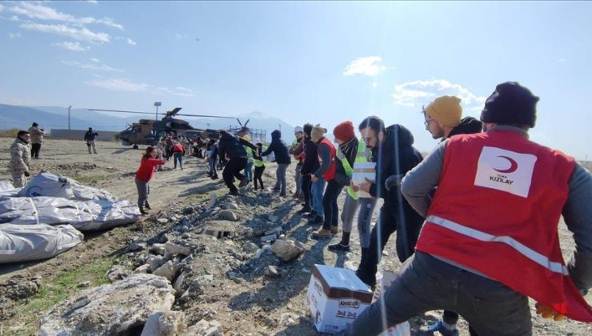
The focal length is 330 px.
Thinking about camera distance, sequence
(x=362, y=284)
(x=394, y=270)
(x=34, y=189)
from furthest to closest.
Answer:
(x=34, y=189) > (x=394, y=270) > (x=362, y=284)

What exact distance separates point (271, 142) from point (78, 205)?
14.6ft

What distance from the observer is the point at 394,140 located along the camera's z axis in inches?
121

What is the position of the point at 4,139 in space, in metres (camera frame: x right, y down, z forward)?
(-22.00, -2.14, 25.25)

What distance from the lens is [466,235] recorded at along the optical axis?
4.94 feet

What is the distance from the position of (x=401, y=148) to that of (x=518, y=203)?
1681 millimetres

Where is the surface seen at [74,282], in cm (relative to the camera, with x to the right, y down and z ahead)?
(-294, 152, 445)

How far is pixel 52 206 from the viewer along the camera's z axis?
5.87 m

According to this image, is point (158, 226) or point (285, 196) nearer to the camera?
point (158, 226)

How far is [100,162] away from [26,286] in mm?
14320

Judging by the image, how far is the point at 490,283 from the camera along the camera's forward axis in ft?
4.76

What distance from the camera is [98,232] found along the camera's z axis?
6.40 metres

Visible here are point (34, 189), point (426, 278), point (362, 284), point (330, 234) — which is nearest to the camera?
point (426, 278)

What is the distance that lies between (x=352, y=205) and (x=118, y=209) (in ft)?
16.5

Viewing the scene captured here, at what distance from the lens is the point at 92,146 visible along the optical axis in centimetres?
2242

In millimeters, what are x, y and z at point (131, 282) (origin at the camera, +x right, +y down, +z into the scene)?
(-1668, 1165, 3396)

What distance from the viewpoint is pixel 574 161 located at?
142 centimetres

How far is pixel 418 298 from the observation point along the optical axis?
1641 millimetres

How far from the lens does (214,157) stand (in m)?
12.8

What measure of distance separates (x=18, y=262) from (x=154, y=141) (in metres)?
24.8

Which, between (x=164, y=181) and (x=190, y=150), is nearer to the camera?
(x=164, y=181)

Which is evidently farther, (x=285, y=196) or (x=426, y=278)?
(x=285, y=196)

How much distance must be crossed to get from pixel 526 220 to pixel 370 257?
204 centimetres
